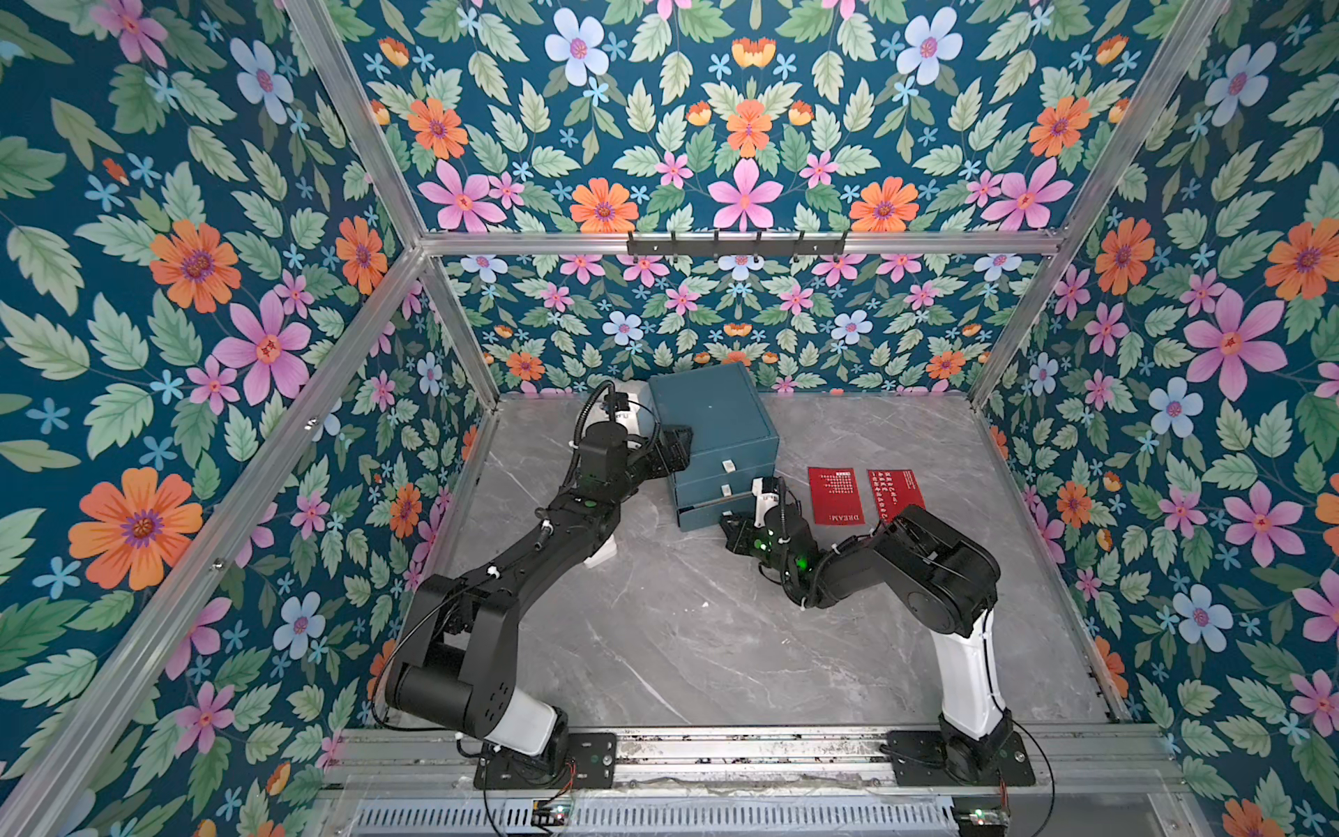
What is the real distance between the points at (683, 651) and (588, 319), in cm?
69.1
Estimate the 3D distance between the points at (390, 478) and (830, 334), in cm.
91.8
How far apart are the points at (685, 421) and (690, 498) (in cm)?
13.5
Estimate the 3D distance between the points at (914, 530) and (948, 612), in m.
0.099
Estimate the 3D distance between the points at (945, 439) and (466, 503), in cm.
104.3
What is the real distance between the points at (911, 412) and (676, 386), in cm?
59.5
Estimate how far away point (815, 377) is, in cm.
122.7
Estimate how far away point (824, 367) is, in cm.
120.7
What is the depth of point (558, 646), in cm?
86.2
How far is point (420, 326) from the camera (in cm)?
99.3
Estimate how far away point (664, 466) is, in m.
0.780
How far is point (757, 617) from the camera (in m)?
0.894
